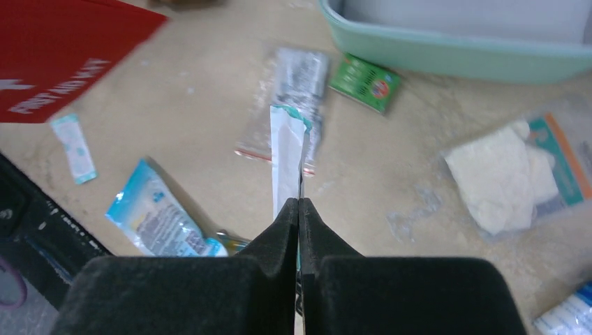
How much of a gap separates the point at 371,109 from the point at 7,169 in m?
0.49

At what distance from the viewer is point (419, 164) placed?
0.29 metres

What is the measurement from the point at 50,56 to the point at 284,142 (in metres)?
0.16

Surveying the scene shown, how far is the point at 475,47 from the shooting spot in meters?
0.20

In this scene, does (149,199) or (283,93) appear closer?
(283,93)

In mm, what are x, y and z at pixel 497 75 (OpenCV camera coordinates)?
(164, -81, 252)

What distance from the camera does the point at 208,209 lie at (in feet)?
1.13

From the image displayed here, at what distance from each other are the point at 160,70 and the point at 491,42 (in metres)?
0.33

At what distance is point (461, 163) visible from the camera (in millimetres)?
268

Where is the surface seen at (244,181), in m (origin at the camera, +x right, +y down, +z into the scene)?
(-0.062, 0.009, 0.332)

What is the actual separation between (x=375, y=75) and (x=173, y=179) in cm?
25.1

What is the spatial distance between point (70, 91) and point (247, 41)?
172 millimetres

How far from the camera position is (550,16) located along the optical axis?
0.25 metres

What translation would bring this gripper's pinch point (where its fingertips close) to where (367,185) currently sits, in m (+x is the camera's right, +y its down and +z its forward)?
(0.067, -0.003, 0.150)

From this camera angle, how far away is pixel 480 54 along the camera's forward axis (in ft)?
0.69

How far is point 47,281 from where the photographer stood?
0.40 metres

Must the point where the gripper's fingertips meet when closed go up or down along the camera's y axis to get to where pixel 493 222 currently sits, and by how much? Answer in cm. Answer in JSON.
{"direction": "down", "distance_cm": 2.8}

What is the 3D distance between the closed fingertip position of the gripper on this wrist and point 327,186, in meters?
0.16

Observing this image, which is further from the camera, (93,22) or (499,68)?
(499,68)

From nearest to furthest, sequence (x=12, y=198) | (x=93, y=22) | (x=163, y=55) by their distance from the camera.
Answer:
(x=93, y=22), (x=163, y=55), (x=12, y=198)

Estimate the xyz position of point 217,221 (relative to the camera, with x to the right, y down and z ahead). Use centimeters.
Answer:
(-9.5, 5.5, 34.2)

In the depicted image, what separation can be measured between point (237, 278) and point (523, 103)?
315mm

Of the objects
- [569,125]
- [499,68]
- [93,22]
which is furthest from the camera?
[569,125]

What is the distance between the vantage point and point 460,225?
0.28 metres

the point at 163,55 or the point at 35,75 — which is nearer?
the point at 35,75

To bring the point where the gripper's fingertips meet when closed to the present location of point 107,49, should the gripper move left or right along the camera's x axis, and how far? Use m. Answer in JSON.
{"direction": "left", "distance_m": 0.126}

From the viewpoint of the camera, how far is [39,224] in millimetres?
404
